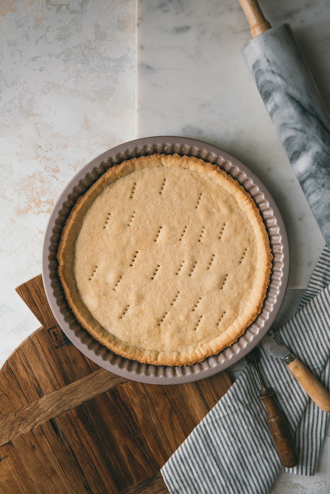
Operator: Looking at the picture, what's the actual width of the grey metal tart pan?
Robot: The physical width of the grey metal tart pan comes out to 27.7cm.
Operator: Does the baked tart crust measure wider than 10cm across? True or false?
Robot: True
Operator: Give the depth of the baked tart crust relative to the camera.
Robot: The distance from the camera to the baked tart crust is 40.8cm.
